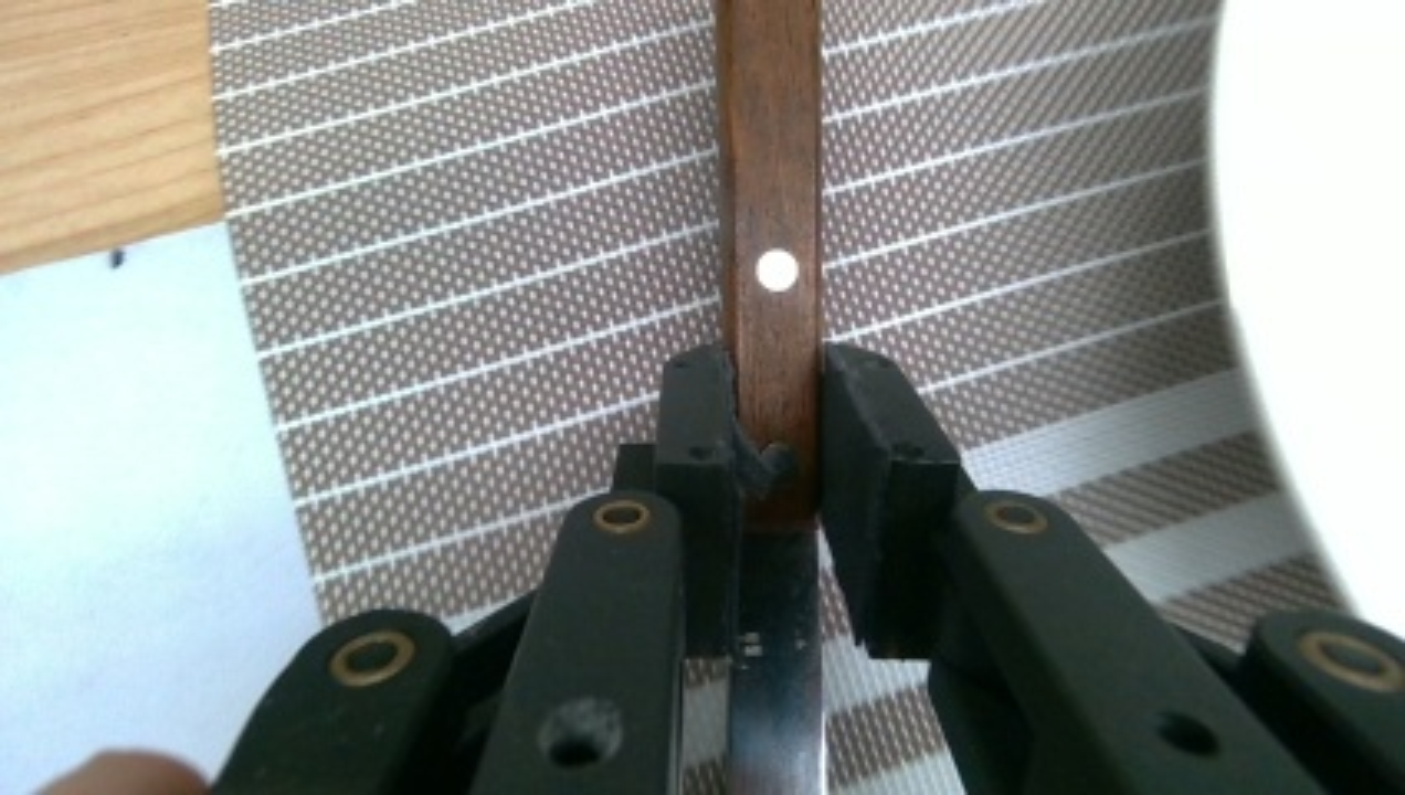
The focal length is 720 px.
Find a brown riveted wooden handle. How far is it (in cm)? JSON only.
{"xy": [763, 309], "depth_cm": 9.9}
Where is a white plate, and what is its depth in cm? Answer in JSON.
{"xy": [1310, 57], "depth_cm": 10.1}
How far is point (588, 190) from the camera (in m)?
0.13
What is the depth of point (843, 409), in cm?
9.1
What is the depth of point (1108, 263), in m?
0.13
